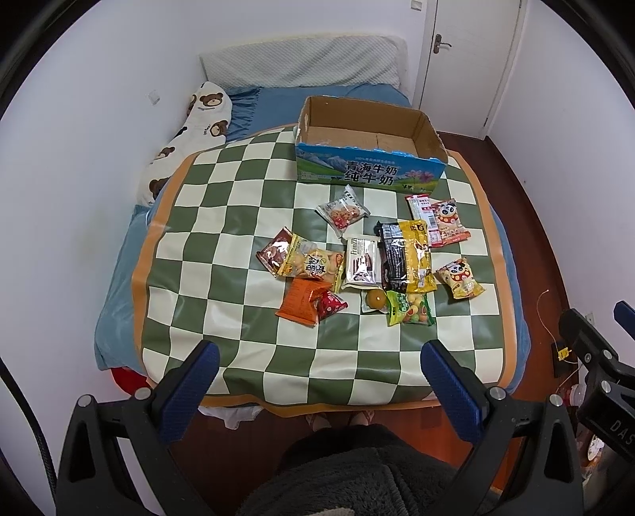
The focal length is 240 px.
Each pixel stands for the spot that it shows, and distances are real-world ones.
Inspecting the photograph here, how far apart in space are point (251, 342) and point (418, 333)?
0.312 meters

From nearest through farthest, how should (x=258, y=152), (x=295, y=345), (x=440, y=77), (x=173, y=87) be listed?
1. (x=295, y=345)
2. (x=258, y=152)
3. (x=173, y=87)
4. (x=440, y=77)

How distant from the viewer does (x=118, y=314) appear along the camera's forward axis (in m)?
0.602

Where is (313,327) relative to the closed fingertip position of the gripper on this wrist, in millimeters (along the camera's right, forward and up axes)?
(-11, 305, -73)

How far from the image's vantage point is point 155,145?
999 mm

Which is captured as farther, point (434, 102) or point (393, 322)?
point (434, 102)

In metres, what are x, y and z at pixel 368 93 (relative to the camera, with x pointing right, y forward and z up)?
(0.335, 1.335, 1.205)

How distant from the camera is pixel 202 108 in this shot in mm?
1122

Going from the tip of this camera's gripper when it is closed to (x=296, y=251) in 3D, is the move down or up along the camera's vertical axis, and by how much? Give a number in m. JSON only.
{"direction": "up", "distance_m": 0.068}

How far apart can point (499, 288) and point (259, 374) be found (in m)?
0.536

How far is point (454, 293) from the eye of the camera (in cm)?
43.7

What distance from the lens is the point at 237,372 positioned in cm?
37.9

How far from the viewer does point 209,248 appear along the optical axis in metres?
0.467

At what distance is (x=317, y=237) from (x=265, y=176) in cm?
20.7

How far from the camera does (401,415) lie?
0.971 m

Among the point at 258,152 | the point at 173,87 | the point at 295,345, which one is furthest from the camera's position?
the point at 173,87

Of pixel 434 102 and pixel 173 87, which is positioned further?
pixel 434 102

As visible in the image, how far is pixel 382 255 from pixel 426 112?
1.958 metres

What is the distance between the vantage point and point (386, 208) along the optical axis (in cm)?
51.5

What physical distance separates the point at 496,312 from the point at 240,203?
61.7 centimetres

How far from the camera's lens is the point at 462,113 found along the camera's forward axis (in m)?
1.586

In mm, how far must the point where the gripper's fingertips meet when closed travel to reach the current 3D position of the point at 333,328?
315

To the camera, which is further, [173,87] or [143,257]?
[173,87]

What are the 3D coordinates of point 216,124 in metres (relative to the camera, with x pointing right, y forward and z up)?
(-0.594, 1.130, 0.830)

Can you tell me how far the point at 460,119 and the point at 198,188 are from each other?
228.2 cm

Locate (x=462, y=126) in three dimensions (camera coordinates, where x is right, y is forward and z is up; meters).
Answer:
(1.354, 1.725, 1.346)

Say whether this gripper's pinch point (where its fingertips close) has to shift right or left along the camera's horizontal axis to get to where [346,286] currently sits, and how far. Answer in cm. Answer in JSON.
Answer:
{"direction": "right", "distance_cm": 5.2}
